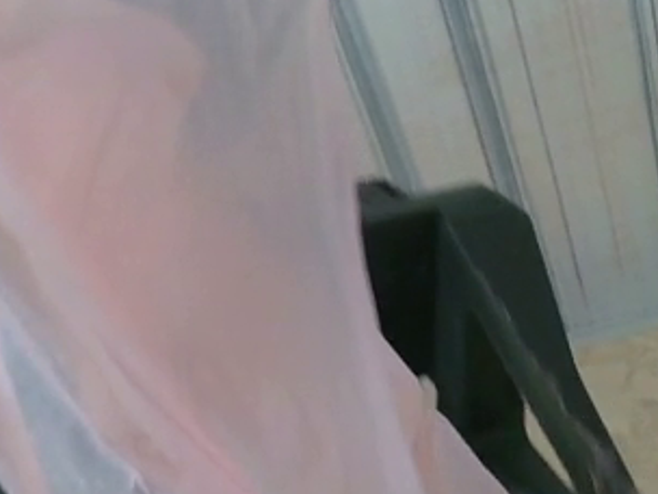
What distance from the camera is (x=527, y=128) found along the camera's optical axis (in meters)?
0.60

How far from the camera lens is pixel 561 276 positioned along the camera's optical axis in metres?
0.67

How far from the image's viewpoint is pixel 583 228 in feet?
2.10

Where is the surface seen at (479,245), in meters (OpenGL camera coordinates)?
(0.030, 0.000, -0.168)

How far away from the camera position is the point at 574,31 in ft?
1.83

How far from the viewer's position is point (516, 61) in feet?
1.88

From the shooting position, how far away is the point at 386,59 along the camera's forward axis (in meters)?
0.58

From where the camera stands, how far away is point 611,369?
22.83 inches

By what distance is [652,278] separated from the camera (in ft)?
2.18

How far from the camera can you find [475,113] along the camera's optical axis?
0.59 metres
